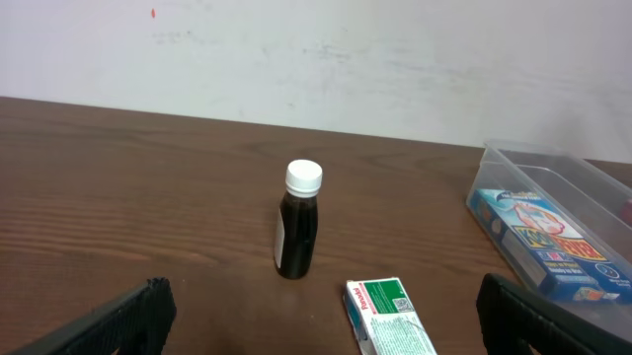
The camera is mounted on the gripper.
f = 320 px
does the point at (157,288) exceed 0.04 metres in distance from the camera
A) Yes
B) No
A
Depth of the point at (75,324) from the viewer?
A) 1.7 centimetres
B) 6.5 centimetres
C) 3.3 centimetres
B
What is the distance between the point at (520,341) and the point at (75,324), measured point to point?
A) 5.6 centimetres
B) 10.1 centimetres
B
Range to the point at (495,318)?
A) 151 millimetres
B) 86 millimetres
B
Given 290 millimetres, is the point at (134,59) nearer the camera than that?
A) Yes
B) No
B
